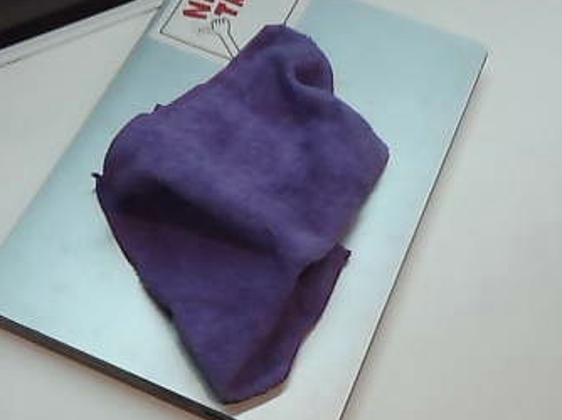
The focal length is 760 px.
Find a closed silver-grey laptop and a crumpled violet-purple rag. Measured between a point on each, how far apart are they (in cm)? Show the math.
Closed silver-grey laptop: pixel (433, 160), depth: about 49.8 cm
Crumpled violet-purple rag: pixel (243, 209), depth: about 40.7 cm
Gap across the image: about 13.2 cm
Depth gap = 49.8 - 40.7 = 9.1 cm
Distance = sqrt(gap across the image^2 + depth gap^2) = sqrt(13.2^2 + 9.1^2) = 16.0 cm
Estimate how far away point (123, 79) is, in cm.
52.1
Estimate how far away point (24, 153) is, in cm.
51.8
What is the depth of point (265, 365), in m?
0.42
